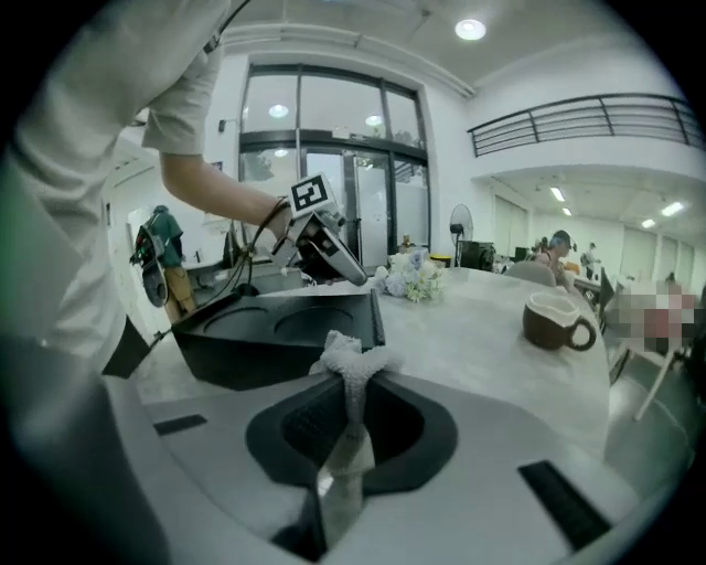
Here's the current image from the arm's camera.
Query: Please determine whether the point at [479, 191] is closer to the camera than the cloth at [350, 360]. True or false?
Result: False.
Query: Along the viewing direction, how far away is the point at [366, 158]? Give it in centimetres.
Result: 251 cm.
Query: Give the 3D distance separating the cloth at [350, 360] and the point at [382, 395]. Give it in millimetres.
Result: 29 mm.
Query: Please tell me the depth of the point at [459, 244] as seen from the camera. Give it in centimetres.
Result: 269 cm.
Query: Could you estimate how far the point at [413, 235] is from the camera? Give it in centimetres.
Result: 326 cm.
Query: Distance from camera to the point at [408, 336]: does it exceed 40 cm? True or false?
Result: False.
